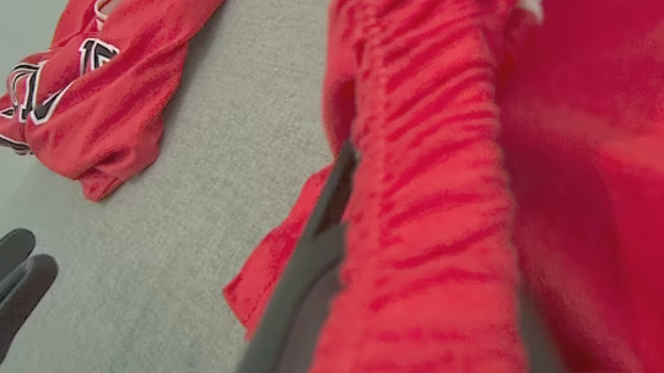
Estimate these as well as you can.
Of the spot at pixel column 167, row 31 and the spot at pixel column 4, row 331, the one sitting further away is the spot at pixel column 167, row 31.
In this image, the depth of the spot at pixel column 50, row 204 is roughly 0.426 metres.
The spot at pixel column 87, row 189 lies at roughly 0.358 metres from the camera.
